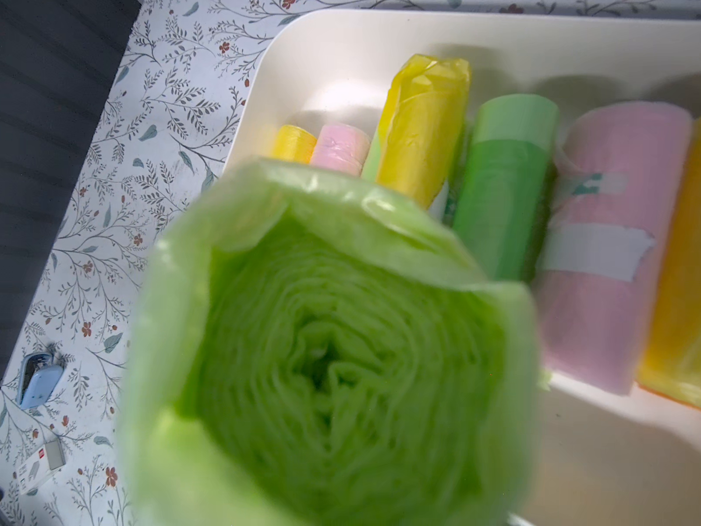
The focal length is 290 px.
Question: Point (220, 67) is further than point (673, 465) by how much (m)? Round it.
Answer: About 0.16 meters

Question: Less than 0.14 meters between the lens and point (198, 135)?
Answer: No

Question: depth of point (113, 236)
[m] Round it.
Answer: About 0.36 meters

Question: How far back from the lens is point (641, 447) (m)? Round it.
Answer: About 0.20 meters

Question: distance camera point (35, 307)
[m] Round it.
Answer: About 0.39 meters

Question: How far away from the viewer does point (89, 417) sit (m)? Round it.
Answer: About 0.33 meters

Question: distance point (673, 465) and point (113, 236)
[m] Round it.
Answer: About 0.55 meters

